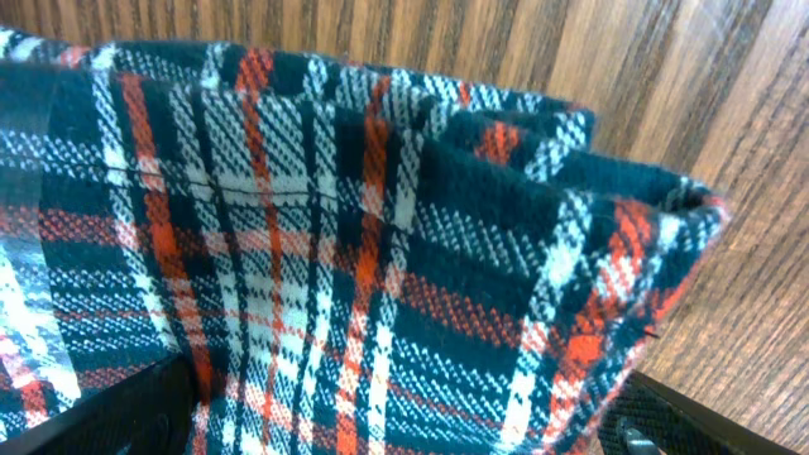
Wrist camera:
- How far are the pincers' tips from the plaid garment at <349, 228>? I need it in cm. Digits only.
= 4.6
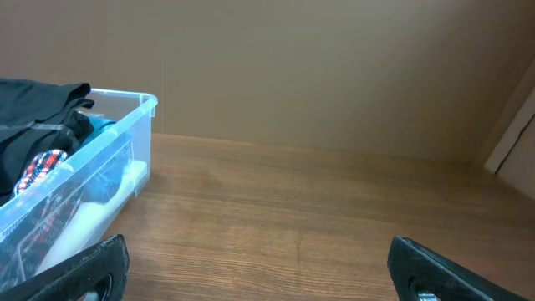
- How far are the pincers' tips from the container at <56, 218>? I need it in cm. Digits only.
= 24.0
